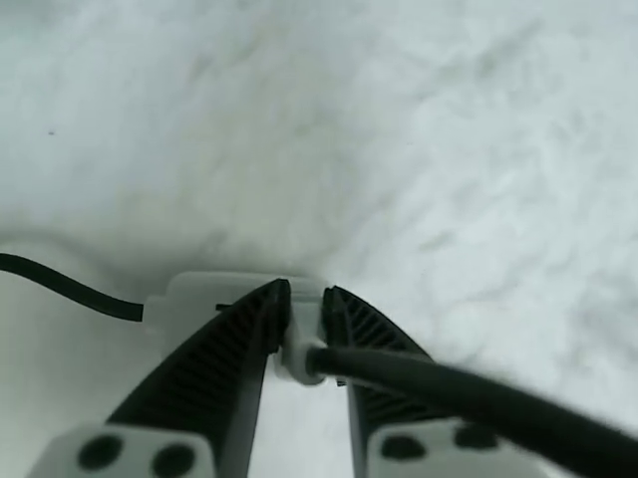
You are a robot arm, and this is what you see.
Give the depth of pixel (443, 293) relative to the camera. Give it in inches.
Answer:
5.4 inches
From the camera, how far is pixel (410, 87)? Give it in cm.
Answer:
13.4 centimeters
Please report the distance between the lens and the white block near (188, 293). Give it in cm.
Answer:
13.1 centimeters
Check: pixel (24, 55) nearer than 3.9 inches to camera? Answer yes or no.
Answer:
No
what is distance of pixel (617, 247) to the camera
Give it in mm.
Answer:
136 millimeters
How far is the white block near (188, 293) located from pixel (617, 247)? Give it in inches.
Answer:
5.0 inches
